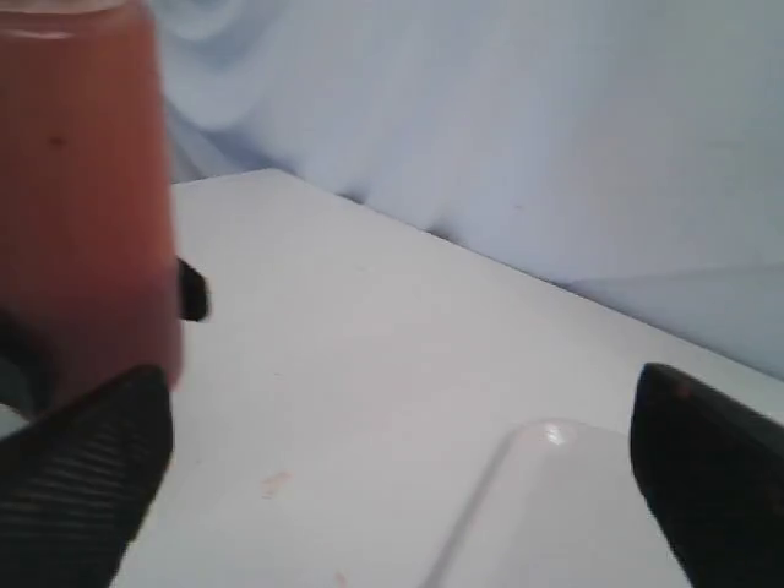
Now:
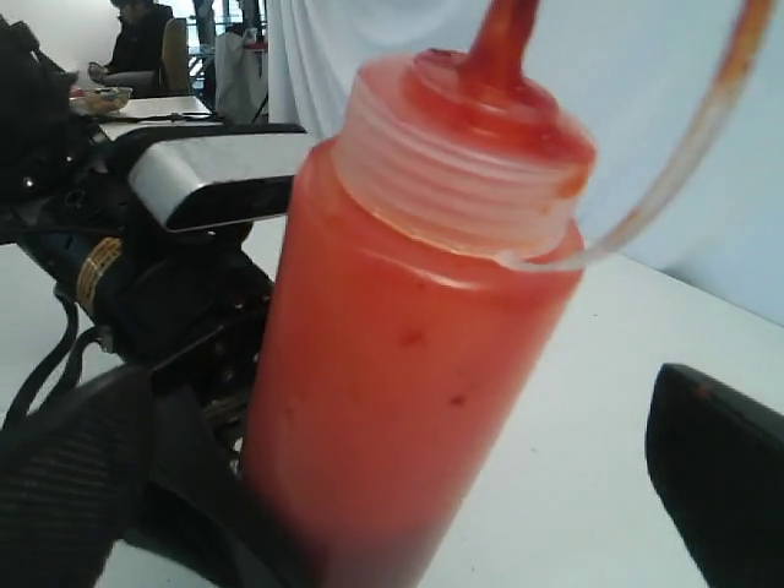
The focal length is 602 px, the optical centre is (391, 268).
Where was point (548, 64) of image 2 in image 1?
[323, 52]
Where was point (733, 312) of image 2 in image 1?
[471, 257]
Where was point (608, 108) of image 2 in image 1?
[371, 90]
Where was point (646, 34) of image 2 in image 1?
[388, 26]
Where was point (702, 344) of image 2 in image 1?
[438, 282]
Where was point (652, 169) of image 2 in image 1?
[407, 142]
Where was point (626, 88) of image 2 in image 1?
[381, 73]
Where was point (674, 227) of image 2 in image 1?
[427, 190]
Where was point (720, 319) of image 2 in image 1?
[461, 262]
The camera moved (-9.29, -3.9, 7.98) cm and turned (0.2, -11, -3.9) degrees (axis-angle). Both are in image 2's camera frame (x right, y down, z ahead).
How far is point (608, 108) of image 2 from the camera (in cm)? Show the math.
Match in image 1: (371, 90)
Lens distortion: small
Corrected for the turn = (371, 90) rotated by (-0.2, 11, 3.9) degrees = (500, 93)
Disparity in x = 500 − 608 = -108 px
Pixels from centre = 500 − 391 = 109 px
Depth = (focal length × move right − pixels from centre × move ahead) / disparity = (602 × (-9.29) − 109 × 7.98) / (-108) = (-5592.58 − 869.82) / (-108) = -6462.4 / (-108) = 59.8 cm
